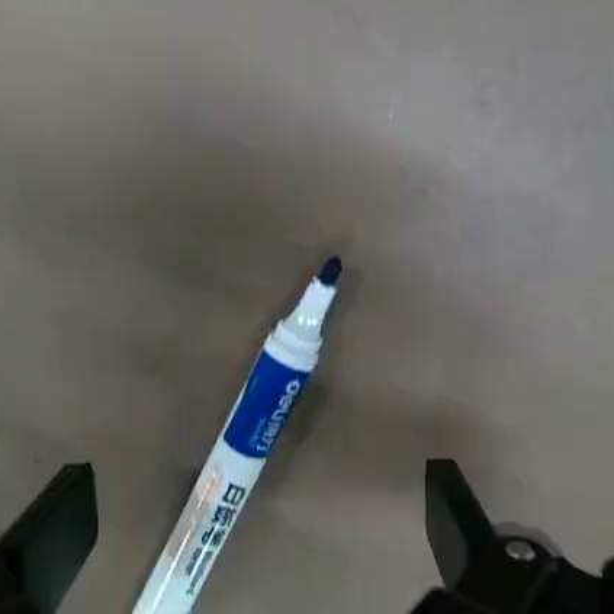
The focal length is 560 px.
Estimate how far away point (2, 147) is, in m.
0.157
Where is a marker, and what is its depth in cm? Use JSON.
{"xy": [276, 381], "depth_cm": 14.9}
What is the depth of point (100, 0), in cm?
14.8
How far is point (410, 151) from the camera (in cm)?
14.6
